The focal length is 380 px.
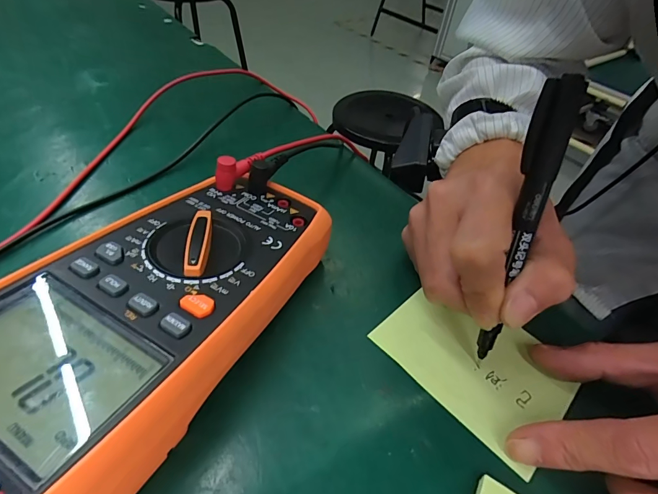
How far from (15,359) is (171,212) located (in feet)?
0.295

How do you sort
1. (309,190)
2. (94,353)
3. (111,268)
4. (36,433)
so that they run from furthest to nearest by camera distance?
(309,190) → (111,268) → (94,353) → (36,433)

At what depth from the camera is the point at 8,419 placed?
11.4 cm

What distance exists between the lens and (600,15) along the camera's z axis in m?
0.272

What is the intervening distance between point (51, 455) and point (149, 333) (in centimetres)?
4.3

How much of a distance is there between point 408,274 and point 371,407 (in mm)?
90

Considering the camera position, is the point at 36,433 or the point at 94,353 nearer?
the point at 36,433

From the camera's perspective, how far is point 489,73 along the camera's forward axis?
29.5 cm

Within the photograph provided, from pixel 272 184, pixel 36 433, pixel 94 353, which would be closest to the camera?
pixel 36 433

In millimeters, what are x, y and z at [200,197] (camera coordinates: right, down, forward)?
(-72, -28, 208)

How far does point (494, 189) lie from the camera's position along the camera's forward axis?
0.167 m

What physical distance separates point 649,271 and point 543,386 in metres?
0.385

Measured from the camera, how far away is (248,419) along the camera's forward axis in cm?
16.4

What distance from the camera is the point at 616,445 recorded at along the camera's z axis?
0.471 ft

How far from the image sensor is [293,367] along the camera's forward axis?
0.183m

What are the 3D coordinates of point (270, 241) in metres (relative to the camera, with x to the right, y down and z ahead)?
(-0.030, -0.003, 0.189)

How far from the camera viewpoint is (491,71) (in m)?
0.294

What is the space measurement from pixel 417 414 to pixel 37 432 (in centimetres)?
14.3

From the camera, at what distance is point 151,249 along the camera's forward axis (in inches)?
6.75

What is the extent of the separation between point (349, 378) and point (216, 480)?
70 millimetres

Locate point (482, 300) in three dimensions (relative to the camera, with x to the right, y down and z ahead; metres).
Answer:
(0.067, 0.023, 0.167)

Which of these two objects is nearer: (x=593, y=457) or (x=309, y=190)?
(x=593, y=457)

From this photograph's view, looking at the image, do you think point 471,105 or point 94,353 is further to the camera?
point 471,105
